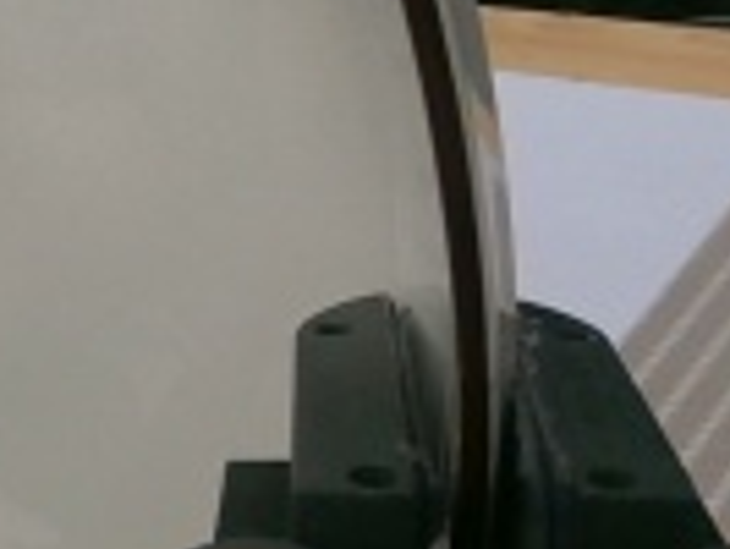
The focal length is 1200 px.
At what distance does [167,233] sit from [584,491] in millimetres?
79

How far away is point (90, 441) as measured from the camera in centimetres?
16.1

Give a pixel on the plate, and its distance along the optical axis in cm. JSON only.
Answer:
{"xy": [13, 129], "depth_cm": 15.8}

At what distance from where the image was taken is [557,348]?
0.098 m

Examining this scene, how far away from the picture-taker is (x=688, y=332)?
337 millimetres

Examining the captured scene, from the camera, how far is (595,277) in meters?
0.367

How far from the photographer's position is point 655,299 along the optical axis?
353mm

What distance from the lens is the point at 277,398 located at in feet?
0.424

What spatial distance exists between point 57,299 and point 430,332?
0.252ft

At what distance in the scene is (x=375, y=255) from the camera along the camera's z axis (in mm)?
113

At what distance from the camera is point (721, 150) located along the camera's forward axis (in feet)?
1.359

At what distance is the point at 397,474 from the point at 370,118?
0.137ft

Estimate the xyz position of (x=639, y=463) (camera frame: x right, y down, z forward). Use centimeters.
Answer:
(1.8, 1.3, 7.8)

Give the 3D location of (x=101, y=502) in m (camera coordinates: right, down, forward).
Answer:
(-0.036, 0.031, 0.160)
